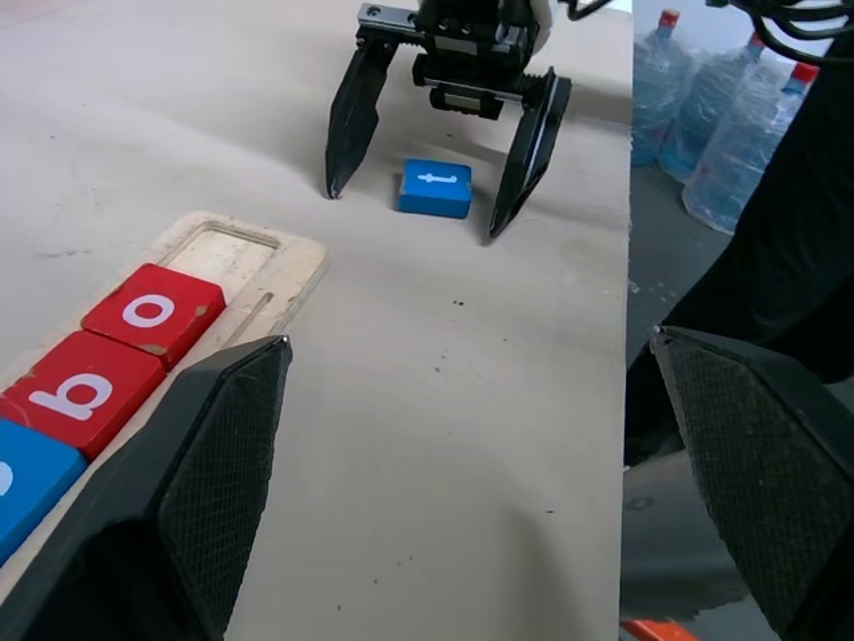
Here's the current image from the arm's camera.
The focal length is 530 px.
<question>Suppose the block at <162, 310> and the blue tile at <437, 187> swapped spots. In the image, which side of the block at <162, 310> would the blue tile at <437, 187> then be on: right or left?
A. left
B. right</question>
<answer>A</answer>
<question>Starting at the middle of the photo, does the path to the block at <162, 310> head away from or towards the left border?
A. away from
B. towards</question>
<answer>B</answer>
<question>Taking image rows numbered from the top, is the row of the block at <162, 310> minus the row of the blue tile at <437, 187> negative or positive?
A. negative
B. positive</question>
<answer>B</answer>
